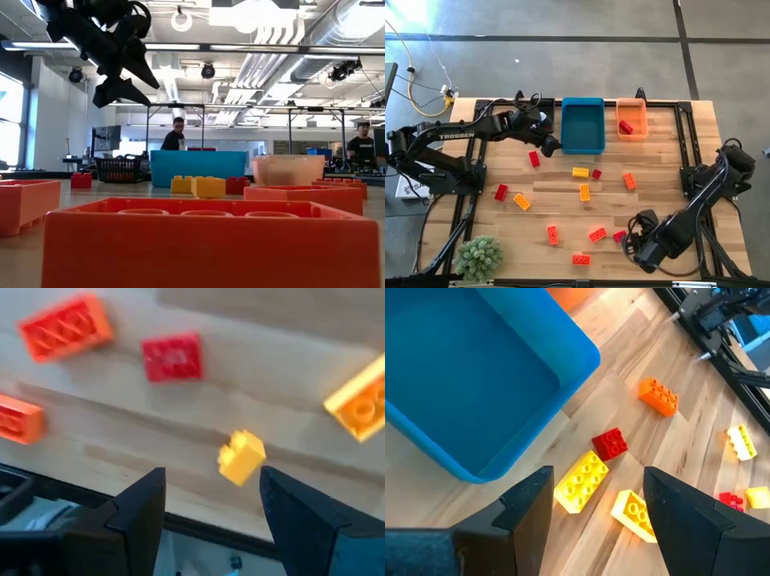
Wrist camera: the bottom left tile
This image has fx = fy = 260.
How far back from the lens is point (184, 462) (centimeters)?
That's 23.7 centimeters.
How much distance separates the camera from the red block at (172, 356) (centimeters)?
It's roughly 19.3 centimeters from the lens.
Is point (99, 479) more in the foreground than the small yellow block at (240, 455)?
No.
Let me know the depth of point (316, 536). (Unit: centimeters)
Estimated at 6.7 centimeters.
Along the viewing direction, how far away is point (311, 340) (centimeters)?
It's 18.9 centimeters away.
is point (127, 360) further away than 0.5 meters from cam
No.
